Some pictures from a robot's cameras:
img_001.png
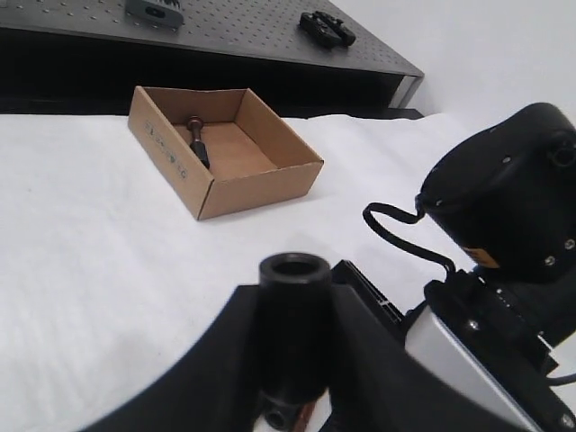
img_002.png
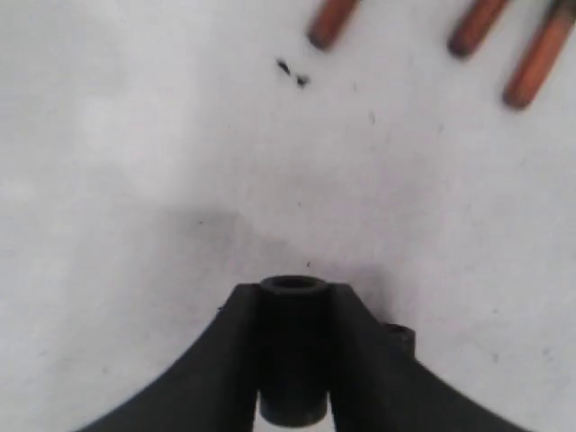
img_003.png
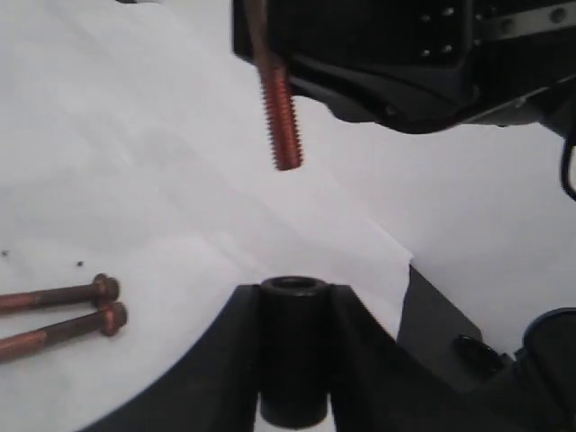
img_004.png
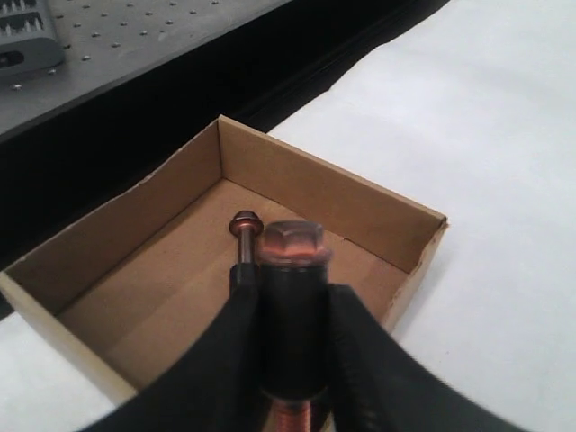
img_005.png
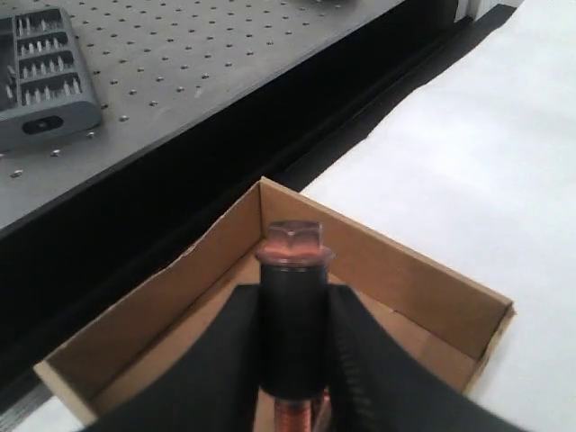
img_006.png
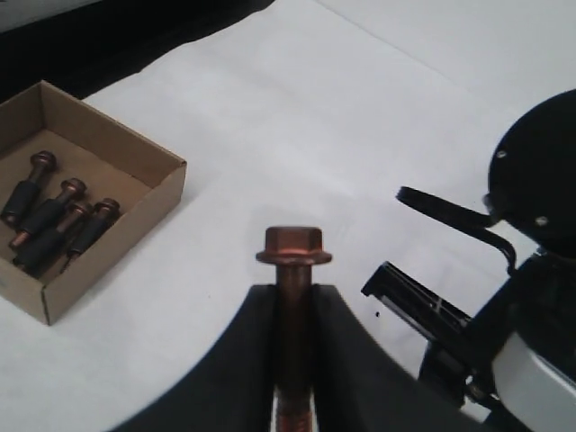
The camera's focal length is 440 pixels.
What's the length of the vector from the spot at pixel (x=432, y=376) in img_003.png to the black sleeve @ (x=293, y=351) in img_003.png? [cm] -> The distance is about 3.7 centimetres.
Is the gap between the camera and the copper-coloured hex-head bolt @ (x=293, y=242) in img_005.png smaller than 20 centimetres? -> Yes
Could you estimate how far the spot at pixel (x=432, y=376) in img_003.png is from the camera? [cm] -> It's roughly 7.5 centimetres from the lens.
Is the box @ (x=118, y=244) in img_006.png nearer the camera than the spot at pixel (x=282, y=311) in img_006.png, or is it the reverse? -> The spot at pixel (x=282, y=311) in img_006.png is closer to the camera.
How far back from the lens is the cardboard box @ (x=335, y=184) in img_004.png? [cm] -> 24.4 centimetres, roughly.
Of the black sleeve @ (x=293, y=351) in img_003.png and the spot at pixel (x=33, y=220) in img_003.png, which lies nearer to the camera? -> That would be the black sleeve @ (x=293, y=351) in img_003.png.
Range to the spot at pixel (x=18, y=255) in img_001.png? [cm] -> About 31.2 centimetres.
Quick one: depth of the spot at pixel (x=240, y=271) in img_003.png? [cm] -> 36.9 centimetres, roughly.
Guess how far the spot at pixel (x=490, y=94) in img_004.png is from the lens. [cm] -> The spot at pixel (x=490, y=94) in img_004.png sits about 37.5 centimetres away.
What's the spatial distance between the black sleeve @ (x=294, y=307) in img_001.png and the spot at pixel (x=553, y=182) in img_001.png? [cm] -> Approximately 14.8 centimetres.
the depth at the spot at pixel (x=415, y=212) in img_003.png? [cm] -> Somewhere near 67.0 centimetres.
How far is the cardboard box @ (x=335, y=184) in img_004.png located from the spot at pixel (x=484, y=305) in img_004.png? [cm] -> Approximately 10.1 centimetres.
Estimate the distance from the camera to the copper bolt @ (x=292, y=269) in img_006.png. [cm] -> 10.8 centimetres, roughly.
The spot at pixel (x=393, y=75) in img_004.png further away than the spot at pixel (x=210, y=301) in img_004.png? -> Yes
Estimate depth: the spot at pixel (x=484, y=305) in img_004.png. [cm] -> Looks like 23.7 centimetres.
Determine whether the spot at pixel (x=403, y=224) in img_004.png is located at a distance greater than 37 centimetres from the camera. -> No
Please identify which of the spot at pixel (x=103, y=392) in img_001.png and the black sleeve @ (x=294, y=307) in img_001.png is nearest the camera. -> The black sleeve @ (x=294, y=307) in img_001.png, I think.
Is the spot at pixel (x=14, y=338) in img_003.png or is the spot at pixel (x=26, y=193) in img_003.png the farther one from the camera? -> The spot at pixel (x=26, y=193) in img_003.png is the more distant one.
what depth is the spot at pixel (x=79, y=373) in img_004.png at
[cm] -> Looks like 20.7 centimetres.
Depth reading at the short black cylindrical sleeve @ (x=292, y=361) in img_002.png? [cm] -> Roughly 10.5 centimetres from the viewpoint.
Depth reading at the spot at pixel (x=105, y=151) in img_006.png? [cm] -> It's 39.5 centimetres away.
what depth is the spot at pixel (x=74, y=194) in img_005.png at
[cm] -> I'd estimate 25.3 centimetres.
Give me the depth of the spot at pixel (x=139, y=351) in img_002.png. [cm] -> Roughly 14.3 centimetres from the viewpoint.
